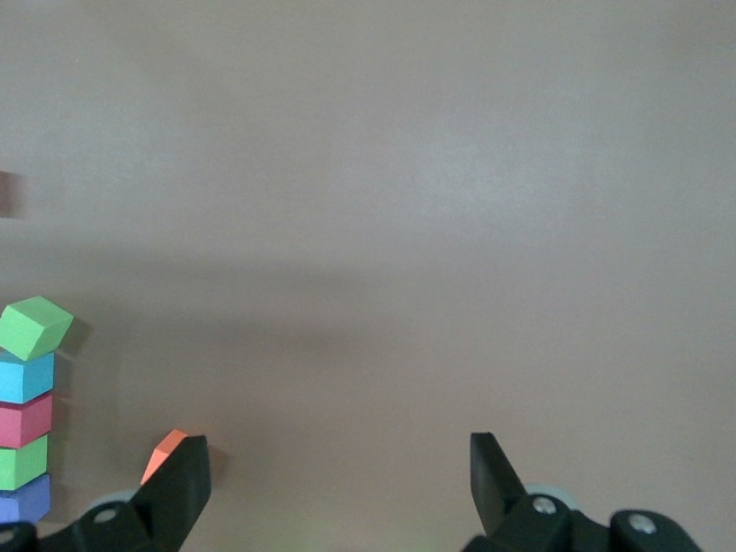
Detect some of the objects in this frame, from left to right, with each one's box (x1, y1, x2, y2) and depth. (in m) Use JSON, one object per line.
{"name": "green cube", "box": [0, 297, 74, 361], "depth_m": 0.624}
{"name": "blue cube", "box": [0, 474, 51, 523], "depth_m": 0.697}
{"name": "blue cube", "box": [0, 351, 54, 404], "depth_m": 0.628}
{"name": "red cube", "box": [0, 392, 52, 448], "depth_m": 0.646}

